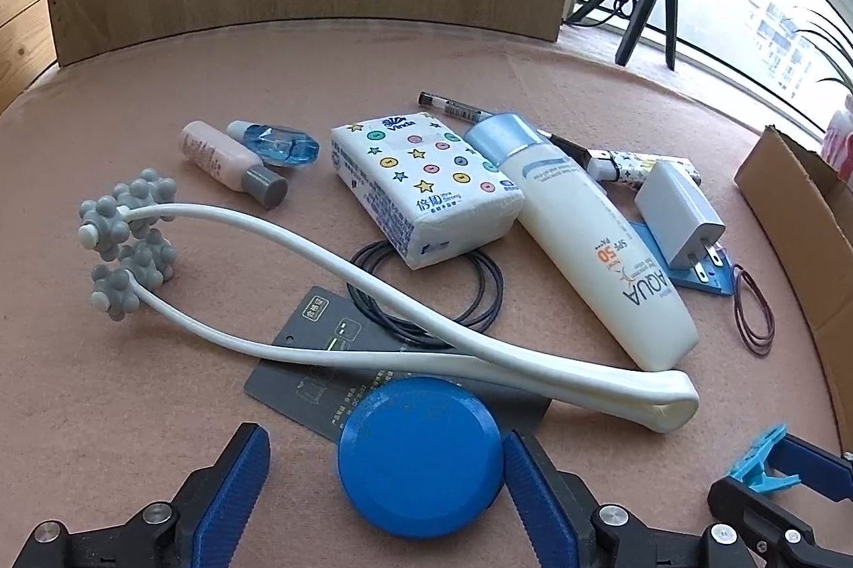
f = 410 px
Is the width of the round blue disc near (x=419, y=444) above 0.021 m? Yes
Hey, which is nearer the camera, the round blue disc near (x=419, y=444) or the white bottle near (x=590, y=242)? The round blue disc
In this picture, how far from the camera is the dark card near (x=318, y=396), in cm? About 13.5 cm
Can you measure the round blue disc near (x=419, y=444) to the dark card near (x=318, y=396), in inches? About 1.6 in
